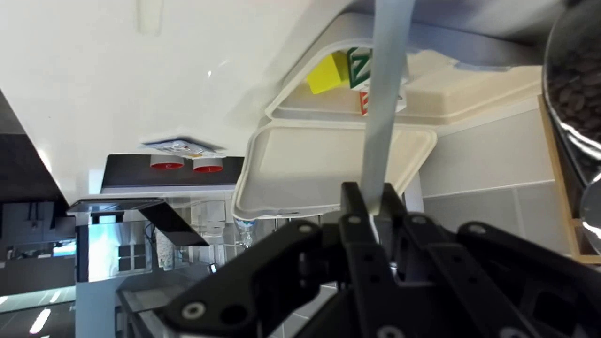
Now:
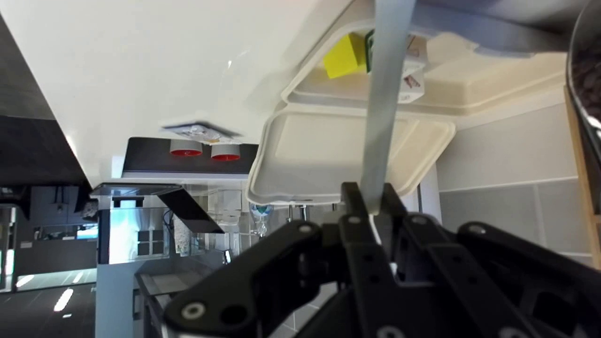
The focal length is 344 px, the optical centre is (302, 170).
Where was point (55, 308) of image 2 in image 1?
[32, 329]
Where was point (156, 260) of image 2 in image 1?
[138, 275]
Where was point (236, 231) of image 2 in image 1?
[221, 243]
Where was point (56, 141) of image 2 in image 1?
[27, 156]
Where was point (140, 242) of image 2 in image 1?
[120, 257]
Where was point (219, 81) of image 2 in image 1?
[201, 97]
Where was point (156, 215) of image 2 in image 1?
[137, 229]
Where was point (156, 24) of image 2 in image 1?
[135, 44]
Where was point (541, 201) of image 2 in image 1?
[521, 204]
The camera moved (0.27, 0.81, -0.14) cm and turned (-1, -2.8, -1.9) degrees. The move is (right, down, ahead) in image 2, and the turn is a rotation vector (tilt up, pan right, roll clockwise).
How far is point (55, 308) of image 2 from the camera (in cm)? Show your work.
In image 1: (32, 329)
Lens distortion: small
Corrected for the turn = (32, 329) rotated by (1, 2.8, 1.9) degrees = (55, 308)
Shift in x = 55 - 55 = 0 px, too small to triangulate
Depth by eye ≈ 552.6 cm
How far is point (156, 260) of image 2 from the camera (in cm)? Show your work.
In image 1: (138, 275)
Lens distortion: small
Corrected for the turn = (138, 275) rotated by (1, 2.8, 1.9) degrees = (156, 261)
Shift in y = 261 - 260 = 1 px, too small to triangulate
Depth by eye ≈ 296.3 cm
